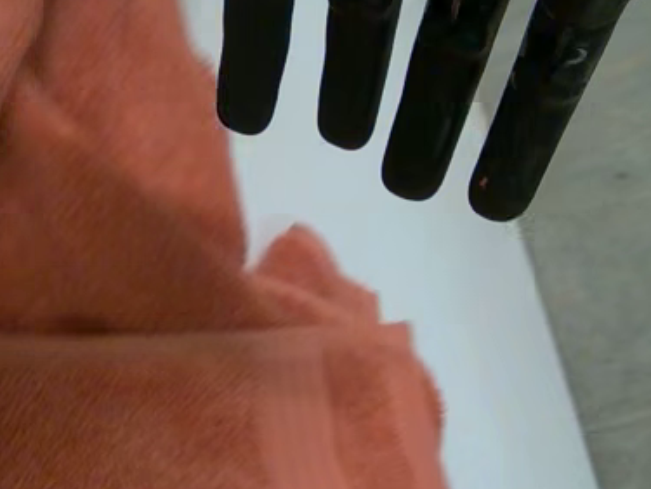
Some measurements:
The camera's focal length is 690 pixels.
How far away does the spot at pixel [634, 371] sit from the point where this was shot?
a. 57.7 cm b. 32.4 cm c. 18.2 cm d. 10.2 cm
a
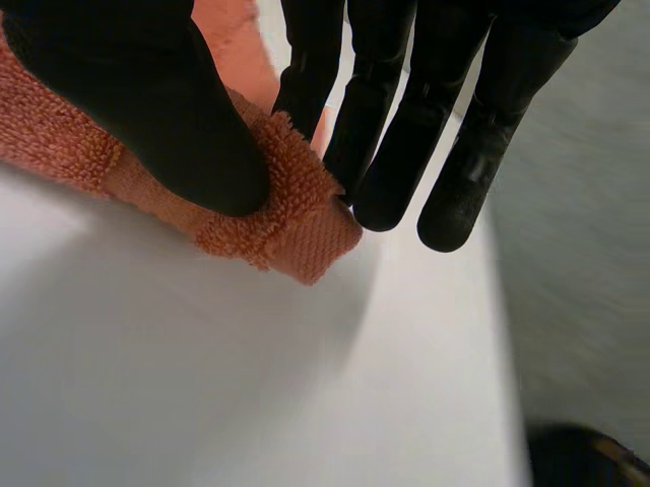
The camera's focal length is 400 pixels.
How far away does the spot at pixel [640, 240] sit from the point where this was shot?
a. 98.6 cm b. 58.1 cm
b
